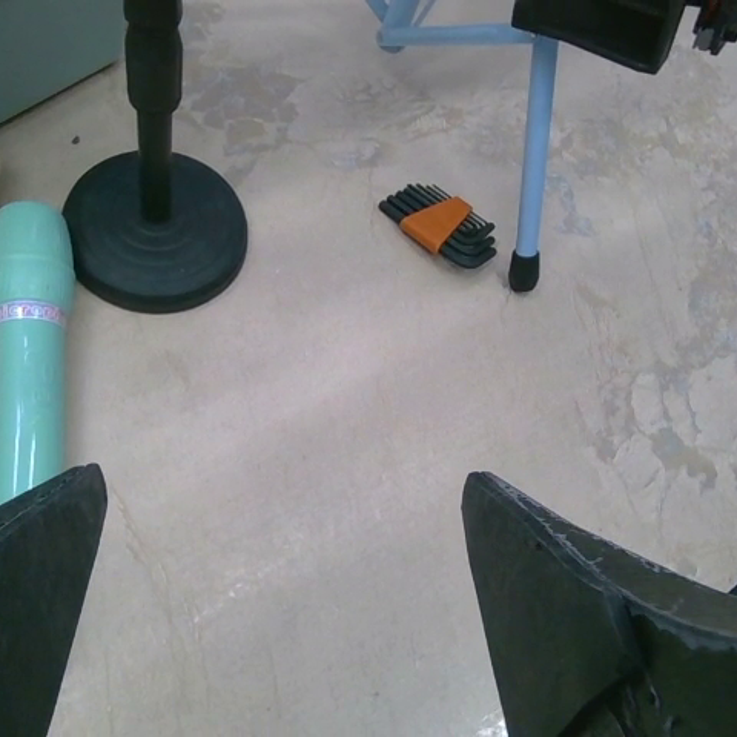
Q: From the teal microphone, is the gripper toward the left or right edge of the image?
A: right
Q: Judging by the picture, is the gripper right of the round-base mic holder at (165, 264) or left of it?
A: right
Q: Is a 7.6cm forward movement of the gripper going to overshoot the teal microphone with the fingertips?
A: no
